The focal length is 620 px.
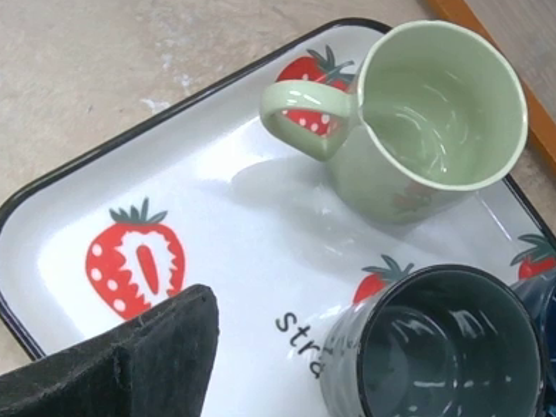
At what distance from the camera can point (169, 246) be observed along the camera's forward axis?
1.101 ft

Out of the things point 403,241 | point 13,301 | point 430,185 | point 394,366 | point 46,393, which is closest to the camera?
point 46,393

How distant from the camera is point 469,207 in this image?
1.208ft

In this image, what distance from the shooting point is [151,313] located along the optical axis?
128 mm

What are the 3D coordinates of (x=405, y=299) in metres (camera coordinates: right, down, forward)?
(0.066, 0.047, 0.310)

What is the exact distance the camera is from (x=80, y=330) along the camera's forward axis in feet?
1.042

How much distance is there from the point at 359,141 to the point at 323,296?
0.098m

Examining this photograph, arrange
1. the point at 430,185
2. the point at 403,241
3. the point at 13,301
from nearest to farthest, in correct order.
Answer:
the point at 430,185, the point at 13,301, the point at 403,241

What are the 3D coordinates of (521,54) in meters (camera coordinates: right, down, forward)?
(0.166, -0.106, 0.404)

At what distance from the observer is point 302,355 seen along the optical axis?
0.331 m

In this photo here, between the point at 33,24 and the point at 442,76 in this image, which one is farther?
the point at 33,24

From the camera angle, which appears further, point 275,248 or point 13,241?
point 275,248

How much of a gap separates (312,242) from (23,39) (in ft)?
0.600

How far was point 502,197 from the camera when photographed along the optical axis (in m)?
0.367

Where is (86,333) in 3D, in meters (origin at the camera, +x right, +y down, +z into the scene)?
(-0.090, 0.061, 0.318)

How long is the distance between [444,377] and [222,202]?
154 mm

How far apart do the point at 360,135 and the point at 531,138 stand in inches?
6.11

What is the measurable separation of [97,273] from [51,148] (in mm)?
69

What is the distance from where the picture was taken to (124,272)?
0.328 m

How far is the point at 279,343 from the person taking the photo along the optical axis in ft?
1.087

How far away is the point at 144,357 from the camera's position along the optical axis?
0.370ft

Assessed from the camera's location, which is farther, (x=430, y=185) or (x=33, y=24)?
(x=33, y=24)

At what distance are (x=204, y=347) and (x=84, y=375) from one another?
0.050 m
